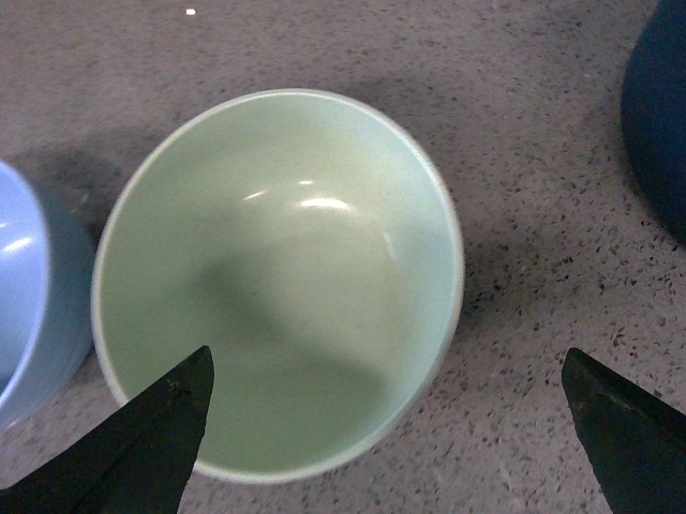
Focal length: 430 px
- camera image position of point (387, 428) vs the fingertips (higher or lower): lower
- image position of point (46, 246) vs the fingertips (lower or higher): higher
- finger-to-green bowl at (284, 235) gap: 107 millimeters
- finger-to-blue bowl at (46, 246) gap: 145 millimeters
